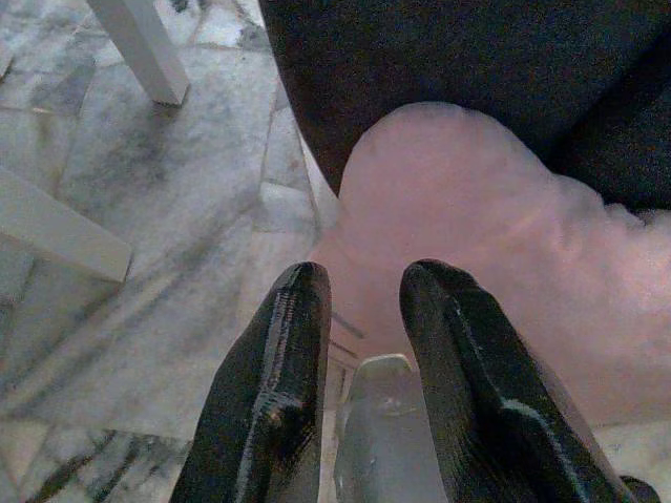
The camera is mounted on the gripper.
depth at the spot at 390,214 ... 30.4 cm
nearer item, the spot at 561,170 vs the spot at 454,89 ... The spot at 454,89
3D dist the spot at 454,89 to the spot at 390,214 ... 9.2 cm
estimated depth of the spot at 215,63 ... 73.0 cm
